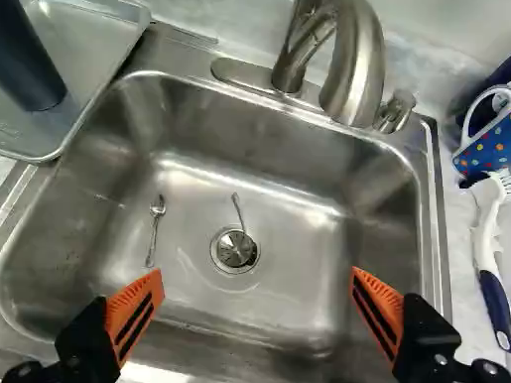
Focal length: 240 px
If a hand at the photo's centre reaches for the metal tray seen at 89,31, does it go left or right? left
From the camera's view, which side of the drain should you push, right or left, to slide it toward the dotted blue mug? left
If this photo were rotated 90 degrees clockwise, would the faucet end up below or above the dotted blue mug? above
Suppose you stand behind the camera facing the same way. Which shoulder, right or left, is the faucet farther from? left
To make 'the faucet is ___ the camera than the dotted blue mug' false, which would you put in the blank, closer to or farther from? farther from
